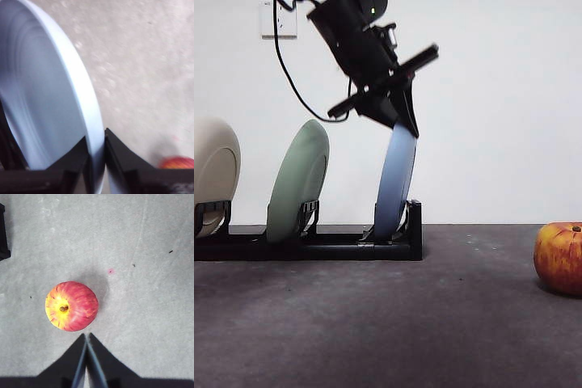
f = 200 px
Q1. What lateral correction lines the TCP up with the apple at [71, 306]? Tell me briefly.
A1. 2.1cm left to line up with the apple at [71, 306].

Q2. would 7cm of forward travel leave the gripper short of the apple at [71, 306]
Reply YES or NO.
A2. YES

